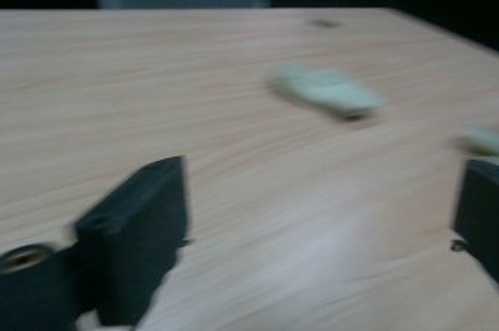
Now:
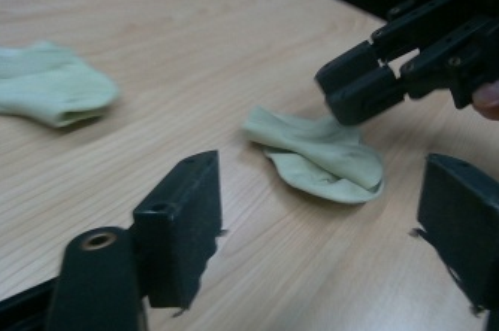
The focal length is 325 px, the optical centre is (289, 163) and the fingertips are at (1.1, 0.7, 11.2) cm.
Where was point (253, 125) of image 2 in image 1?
[478, 134]
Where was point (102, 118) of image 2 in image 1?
[365, 117]
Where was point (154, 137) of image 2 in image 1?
[400, 133]
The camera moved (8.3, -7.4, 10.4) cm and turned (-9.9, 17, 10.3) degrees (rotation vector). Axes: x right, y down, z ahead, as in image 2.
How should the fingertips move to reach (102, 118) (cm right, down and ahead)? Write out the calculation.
In image 1: (365, 117)
Lens distortion: small
Corrected for the turn = (365, 117) rotated by (9.9, -17, -10.3) degrees = (254, 55)
Parallax in x = 254 − 102 = 152 px
Pixels from centre = 254 − 289 = -35 px
Depth = (focal length × move right − pixels from centre × move ahead) ÷ parallax = (325 × 8.3 − (-35) × 10.4) ÷ 152 = (2697.5 − (-364)) ÷ 152 = 3061.5 ÷ 152 = 20.1 cm
Right of the camera = (x − centre x) × depth ÷ focal length = (102 − 289) × 20.1 ÷ 325 = -11.6 cm
Down from the camera = (y − centre y) × depth ÷ focal length = (118 − 163) × 20.1 ÷ 325 = -2.8 cm
From the fingertips = (right, down, depth) − fingertips = (-11.6, -2.8, 20.1) − (1.1, 0.7, 11.2) = (-12.7, -3.5, 8.9) cm
Between the fingers? no
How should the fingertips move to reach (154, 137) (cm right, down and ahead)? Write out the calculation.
In image 1: (400, 133)
Lens distortion: small
Corrected for the turn = (400, 133) rotated by (9.9, -17, -10.3) degrees = (290, 67)
Parallax in x = 290 − 154 = 136 px
Pixels from centre = 290 − 289 = 1 px
Depth = (focal length × move right − pixels from centre × move ahead) ÷ parallax = (325 × 8.3 − 1 × 10.4) ÷ 136 = (2697.5 − 10.4) ÷ 136 = 2687.1 ÷ 136 = 19.8 cm
Right of the camera = (x − centre x) × depth ÷ focal length = (154 − 289) × 19.8 ÷ 325 = -8.2 cm
Down from the camera = (y − centre y) × depth ÷ focal length = (137 − 163) × 19.8 ÷ 325 = -1.6 cm
From the fingertips = (right, down, depth) − fingertips = (-8.2, -1.6, 19.8) − (1.1, 0.7, 11.2) = (-9.3, -2.3, 8.6) cm
Between the fingers? no
